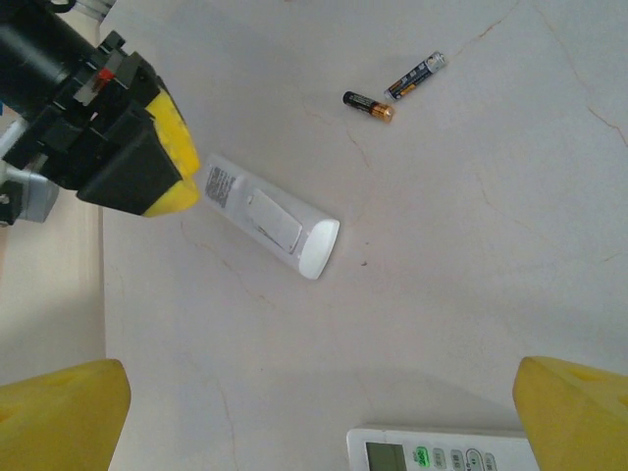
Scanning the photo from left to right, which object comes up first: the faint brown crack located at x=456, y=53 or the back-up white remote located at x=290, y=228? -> The back-up white remote.
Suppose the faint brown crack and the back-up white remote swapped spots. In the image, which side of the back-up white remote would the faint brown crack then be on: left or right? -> Left.
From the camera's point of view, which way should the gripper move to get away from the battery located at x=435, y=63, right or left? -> Left.
